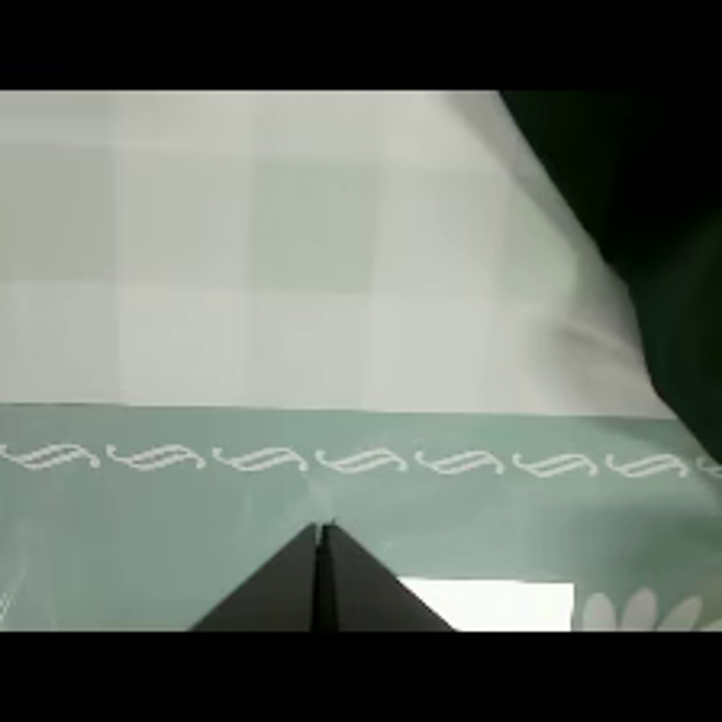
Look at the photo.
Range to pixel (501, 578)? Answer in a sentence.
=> Pixel (501, 578) sits 30.5 cm from the camera.
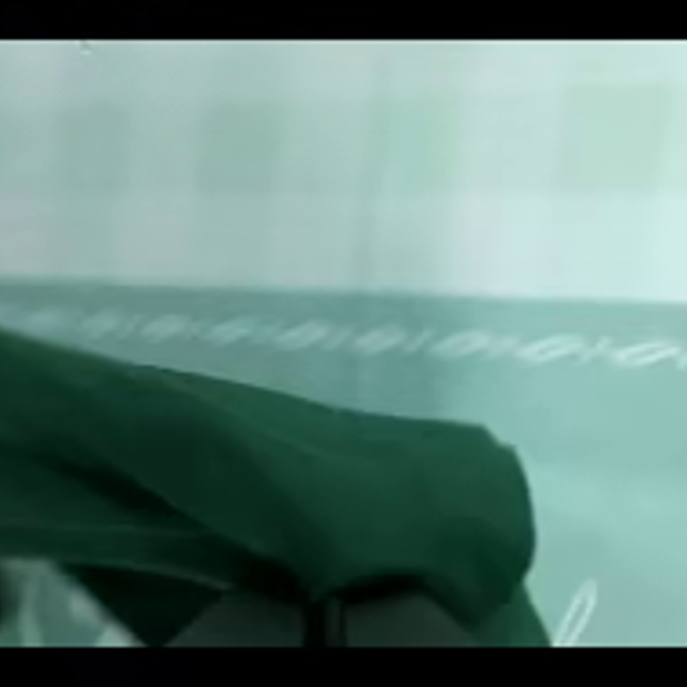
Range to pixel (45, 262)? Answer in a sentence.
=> Pixel (45, 262) sits 42.2 cm from the camera.
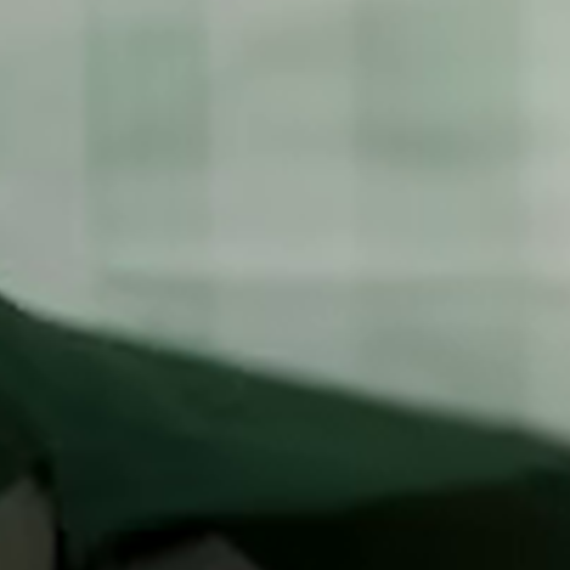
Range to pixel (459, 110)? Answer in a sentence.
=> Pixel (459, 110) sits 28.8 cm from the camera.
